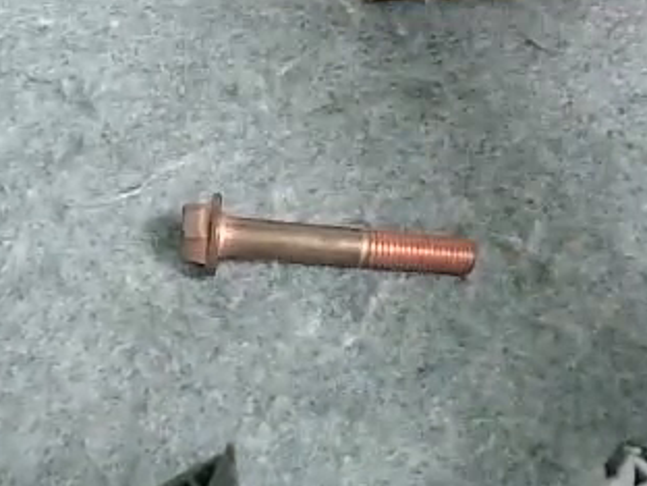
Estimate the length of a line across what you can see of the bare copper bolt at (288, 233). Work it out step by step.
True size ~ 7.3 cm
Edge pixels: (181, 231), (469, 238)
Apparent size = sqrt((469 - 181)**2 + (238 - 231)**2) = 288 px
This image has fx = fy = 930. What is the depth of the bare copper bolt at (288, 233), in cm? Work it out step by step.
Depth = focal length * true size / apparent size = 930 * 7.3 / 288 = 23.6 cm
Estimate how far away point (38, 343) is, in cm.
22.9
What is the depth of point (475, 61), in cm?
27.7
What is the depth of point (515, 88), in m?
0.27
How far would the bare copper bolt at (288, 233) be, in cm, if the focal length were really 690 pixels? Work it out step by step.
Depth = focal length * true size / apparent size = 690 * 7.3 / 288 = 17.5 cm
